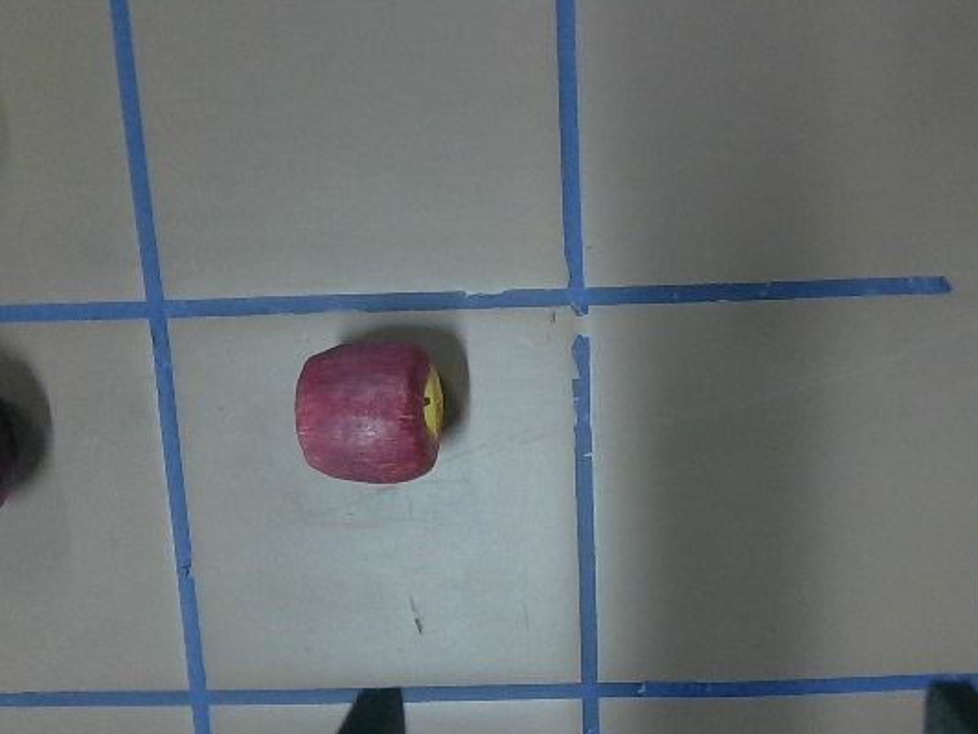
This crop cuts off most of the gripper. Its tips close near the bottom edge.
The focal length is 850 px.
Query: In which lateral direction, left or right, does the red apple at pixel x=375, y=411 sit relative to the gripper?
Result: left
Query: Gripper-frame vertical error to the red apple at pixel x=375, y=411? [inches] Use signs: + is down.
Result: -0.8
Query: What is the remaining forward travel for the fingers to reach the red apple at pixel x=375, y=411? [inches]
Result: 10.5
